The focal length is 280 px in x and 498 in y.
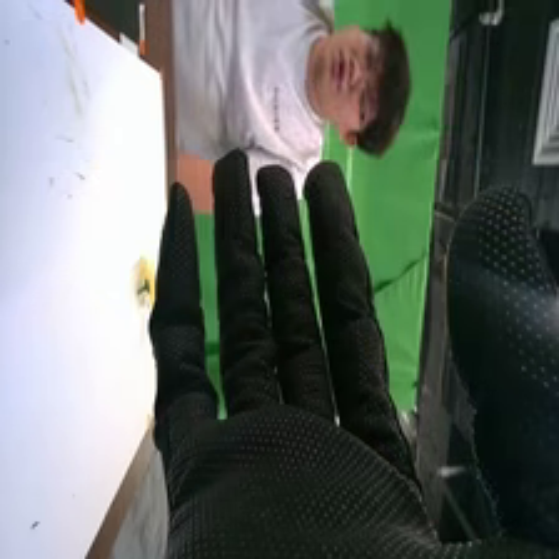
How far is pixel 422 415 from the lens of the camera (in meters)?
2.75

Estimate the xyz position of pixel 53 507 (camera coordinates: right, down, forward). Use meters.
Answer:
(-0.193, 0.110, 0.237)

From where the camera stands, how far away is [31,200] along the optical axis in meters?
0.21

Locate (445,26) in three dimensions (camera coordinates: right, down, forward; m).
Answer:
(0.763, -0.662, 1.307)

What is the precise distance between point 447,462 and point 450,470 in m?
0.04

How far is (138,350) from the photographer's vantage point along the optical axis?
0.38 meters

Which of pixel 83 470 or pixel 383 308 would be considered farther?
pixel 383 308

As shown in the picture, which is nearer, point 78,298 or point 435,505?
point 78,298

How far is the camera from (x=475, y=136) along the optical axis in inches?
87.93

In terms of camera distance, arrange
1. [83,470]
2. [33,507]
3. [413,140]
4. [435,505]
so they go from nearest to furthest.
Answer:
[33,507]
[83,470]
[413,140]
[435,505]

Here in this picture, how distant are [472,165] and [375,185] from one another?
140.3 centimetres

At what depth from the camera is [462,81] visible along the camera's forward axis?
92.75 inches

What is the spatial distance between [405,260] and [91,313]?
1.41 metres

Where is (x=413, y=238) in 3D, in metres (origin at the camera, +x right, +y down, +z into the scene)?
(0.659, -0.112, 1.416)

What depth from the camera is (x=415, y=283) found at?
1.44 meters

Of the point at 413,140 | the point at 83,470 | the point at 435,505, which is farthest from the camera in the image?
the point at 435,505

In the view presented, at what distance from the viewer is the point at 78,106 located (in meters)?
0.26

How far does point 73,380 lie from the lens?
0.846 feet

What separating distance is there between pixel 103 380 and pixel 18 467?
0.10 m

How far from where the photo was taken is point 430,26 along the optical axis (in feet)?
4.27

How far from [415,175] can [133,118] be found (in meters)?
1.34

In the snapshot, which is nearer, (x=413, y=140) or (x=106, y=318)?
(x=106, y=318)

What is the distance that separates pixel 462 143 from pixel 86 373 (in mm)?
2782
